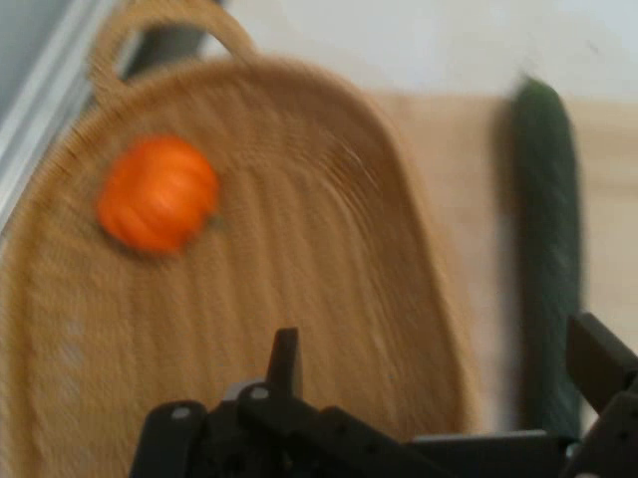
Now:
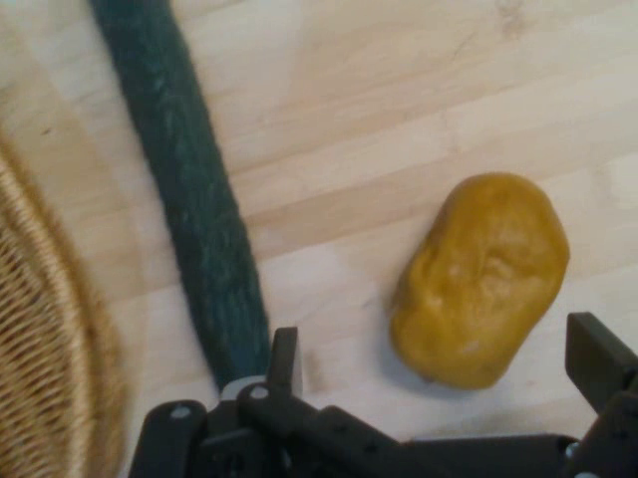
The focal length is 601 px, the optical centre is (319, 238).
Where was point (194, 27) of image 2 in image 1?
[595, 194]
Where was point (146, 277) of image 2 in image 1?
[487, 383]
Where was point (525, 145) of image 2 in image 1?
out of view
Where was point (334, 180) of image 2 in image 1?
out of view
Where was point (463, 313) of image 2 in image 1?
out of view
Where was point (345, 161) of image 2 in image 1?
out of view
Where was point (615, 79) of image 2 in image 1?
out of view
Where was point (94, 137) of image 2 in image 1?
[478, 249]
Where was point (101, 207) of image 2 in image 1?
[466, 309]
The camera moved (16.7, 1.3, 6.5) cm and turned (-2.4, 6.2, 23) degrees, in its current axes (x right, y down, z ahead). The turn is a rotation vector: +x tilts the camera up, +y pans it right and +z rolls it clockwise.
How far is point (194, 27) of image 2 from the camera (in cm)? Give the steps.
Match in image 1: (595, 194)
Lens distortion: small
Without the rotation = (595, 194) rotated by (2.4, -6.2, -23) degrees = (481, 83)
Parallax in x = 481 - 194 = 287 px
Pixels from centre = 481 - 319 = 162 px
Depth = (focal length * move right - pixels from centre * move ahead) / parallax = (601 * 16.7 - 162 * 6.5) / 287 = (10036.7 - 1053) / 287 = 8983.7 / 287 = 31.3 cm
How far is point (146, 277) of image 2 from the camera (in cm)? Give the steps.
Match in image 1: (487, 383)
Lens distortion: small
Without the rotation = (487, 383) rotated by (2.4, -6.2, -23) degrees = (456, 292)
Parallax in x = 456 - 146 = 310 px
Pixels from centre = 456 - 319 = 137 px
Depth = (focal length * move right - pixels from centre * move ahead) / parallax = (601 * 16.7 - 137 * 6.5) / 310 = (10036.7 - 890.5) / 310 = 9146.2 / 310 = 29.5 cm
